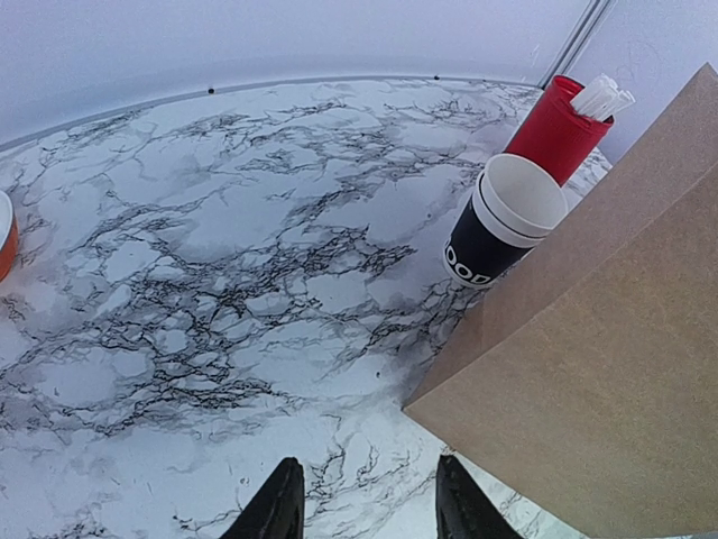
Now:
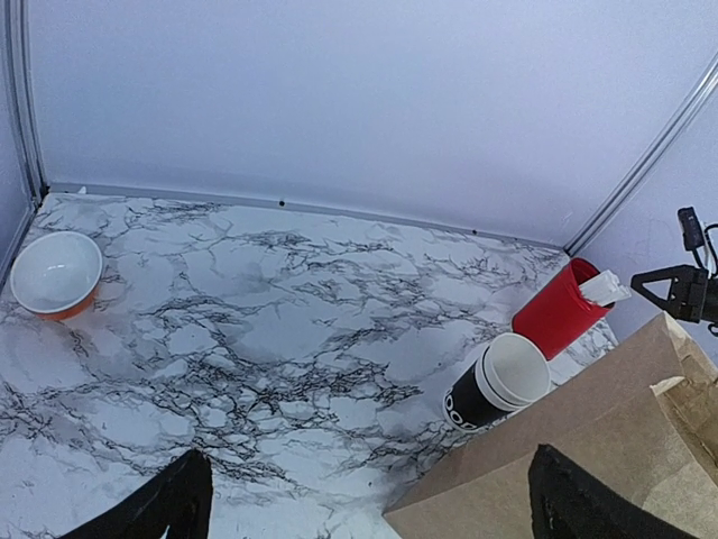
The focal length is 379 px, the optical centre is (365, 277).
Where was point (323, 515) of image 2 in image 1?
[330, 428]
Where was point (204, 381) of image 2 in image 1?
[153, 301]
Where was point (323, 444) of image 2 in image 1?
[309, 338]
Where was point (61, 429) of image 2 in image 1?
[15, 412]
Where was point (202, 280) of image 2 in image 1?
[132, 191]
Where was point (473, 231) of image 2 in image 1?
[435, 77]
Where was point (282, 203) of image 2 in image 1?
[211, 91]
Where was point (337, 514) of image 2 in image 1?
[346, 422]
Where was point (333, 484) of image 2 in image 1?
[333, 385]
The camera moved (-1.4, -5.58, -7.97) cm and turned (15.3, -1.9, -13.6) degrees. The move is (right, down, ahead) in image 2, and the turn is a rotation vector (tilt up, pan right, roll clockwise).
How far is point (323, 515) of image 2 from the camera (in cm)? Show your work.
Match in image 1: (330, 428)
Lens distortion: too large to triangulate
Depth ≈ 32.9 cm
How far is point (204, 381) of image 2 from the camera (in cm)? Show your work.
Match in image 1: (153, 301)
Lens distortion: too large to triangulate
Depth ≈ 37.7 cm
